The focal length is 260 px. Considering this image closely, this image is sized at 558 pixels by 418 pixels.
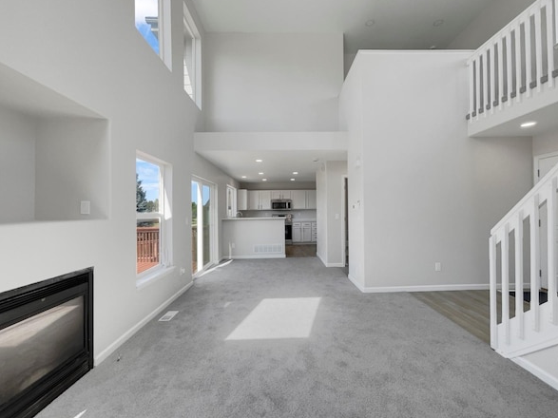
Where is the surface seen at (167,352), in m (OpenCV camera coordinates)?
(-0.92, 1.20, 2.19)

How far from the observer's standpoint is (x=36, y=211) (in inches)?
85.6

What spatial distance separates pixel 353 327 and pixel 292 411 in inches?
49.1

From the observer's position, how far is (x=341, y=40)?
17.0 feet

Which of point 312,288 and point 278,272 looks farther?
point 278,272

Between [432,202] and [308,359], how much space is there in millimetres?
2755

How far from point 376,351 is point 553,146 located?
364cm

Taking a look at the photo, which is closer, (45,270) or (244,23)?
(45,270)

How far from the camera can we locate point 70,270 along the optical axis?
184 centimetres

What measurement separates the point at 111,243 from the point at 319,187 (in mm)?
4732

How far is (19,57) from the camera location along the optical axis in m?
1.43

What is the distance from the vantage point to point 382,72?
3.55 meters

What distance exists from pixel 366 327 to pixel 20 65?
3216mm

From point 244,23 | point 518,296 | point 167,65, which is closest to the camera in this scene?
point 518,296

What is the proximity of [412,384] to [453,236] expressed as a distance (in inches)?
100

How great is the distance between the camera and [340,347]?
2204 mm

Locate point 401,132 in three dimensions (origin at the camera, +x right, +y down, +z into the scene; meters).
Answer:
(1.74, -1.08, 3.55)

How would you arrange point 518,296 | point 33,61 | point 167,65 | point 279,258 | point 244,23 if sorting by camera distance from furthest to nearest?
point 279,258 > point 244,23 > point 167,65 > point 518,296 > point 33,61

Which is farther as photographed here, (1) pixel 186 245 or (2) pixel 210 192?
(2) pixel 210 192

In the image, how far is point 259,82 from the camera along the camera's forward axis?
5.22 metres

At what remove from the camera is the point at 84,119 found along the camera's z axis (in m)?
2.16

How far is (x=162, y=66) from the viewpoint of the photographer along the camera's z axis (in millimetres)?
3170

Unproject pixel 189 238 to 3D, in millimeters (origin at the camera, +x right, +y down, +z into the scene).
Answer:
(-1389, 468, 4075)
